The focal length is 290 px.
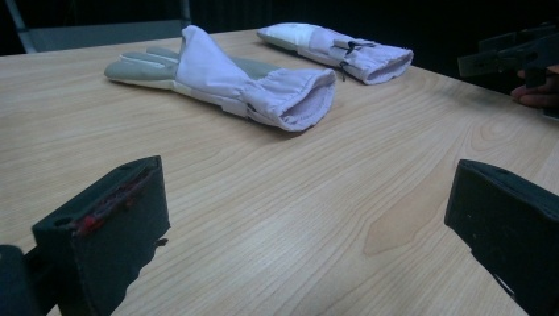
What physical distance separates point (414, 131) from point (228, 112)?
0.599ft

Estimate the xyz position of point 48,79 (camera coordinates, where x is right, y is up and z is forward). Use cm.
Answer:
(-25.5, 8.7, 31.4)

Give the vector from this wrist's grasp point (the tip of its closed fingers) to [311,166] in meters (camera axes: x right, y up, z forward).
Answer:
(0.015, 0.000, 0.106)

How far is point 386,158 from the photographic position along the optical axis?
23.4cm

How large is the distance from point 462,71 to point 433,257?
274 mm

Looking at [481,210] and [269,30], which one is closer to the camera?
[481,210]

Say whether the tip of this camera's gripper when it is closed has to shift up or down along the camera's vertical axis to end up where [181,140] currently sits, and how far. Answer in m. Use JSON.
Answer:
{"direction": "up", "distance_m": 0.021}

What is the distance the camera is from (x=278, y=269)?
14.4 centimetres

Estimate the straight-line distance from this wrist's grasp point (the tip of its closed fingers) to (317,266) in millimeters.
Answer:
61

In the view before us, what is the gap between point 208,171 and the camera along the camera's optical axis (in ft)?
0.67

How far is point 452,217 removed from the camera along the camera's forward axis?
8.7 cm

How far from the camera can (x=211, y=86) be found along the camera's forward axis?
0.861 ft

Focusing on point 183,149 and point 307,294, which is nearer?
point 307,294

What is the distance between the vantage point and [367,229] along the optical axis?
17.0cm

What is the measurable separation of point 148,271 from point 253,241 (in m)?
0.05

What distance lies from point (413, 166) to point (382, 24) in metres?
0.45

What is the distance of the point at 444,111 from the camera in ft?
1.05

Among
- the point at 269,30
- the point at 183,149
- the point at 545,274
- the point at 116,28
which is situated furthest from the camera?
the point at 116,28

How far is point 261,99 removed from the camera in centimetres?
23.8

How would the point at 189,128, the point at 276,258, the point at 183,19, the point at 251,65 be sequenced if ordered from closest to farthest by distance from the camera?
the point at 276,258
the point at 189,128
the point at 251,65
the point at 183,19

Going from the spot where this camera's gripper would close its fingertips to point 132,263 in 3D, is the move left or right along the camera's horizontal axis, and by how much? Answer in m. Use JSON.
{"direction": "left", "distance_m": 0.048}

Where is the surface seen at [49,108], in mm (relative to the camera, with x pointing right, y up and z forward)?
(-211, 45, 261)

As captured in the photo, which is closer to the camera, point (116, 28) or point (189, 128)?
point (189, 128)

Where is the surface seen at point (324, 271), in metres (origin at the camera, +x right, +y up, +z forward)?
(0.024, -0.058, 0.144)

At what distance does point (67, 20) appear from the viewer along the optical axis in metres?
1.36

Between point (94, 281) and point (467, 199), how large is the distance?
3.77 inches
